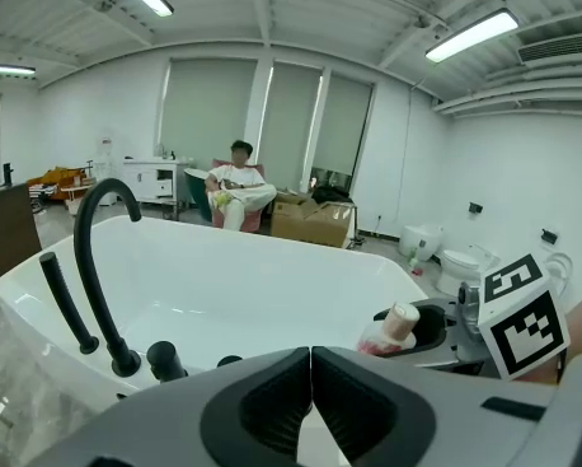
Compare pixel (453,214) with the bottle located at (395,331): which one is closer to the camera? The bottle located at (395,331)
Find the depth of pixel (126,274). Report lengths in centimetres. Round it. 79 cm
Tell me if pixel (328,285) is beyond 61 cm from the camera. Yes
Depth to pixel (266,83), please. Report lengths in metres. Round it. 2.61 m
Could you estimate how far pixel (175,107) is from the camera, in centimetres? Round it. 267 cm
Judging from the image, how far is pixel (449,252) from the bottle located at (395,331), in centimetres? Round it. 259 cm
